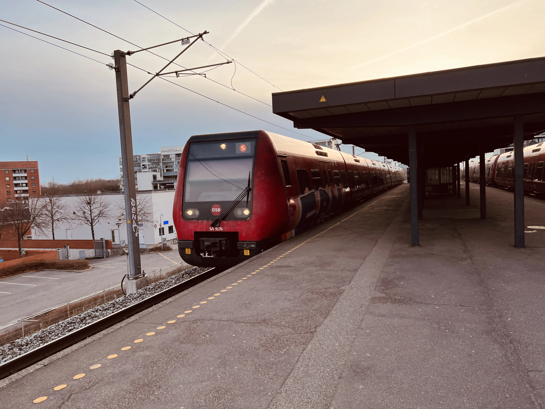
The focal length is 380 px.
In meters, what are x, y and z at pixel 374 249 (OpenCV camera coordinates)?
(2.50, 1.11, 9.23)

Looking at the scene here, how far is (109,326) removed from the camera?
6516 mm

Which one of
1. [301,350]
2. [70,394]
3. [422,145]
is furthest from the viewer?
[422,145]

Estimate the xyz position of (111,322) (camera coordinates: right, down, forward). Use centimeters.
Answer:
(-282, 206, 657)

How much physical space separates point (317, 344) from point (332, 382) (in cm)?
74

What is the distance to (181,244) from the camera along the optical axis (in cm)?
924

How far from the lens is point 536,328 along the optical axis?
4.35 metres

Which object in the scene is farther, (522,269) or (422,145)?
(422,145)

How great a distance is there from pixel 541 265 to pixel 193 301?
6.43 metres

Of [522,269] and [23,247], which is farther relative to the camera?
[23,247]

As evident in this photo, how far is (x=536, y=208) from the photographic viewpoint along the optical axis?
1703 centimetres

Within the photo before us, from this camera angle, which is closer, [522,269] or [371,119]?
[522,269]

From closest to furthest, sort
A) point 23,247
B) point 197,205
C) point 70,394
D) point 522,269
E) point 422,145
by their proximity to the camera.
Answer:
point 70,394 < point 522,269 < point 197,205 < point 422,145 < point 23,247

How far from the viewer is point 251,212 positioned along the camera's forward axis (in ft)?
28.7

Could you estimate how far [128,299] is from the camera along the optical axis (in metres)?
8.64

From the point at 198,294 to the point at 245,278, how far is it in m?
1.13

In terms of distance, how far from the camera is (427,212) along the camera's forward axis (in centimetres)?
1758

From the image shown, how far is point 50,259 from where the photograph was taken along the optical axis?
30625 mm

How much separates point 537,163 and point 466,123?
13592 mm

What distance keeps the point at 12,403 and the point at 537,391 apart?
4544 mm

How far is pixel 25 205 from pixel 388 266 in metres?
46.9

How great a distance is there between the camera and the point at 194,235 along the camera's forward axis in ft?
30.1

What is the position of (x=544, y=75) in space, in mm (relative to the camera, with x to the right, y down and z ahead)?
(5078, -2415, 7016)
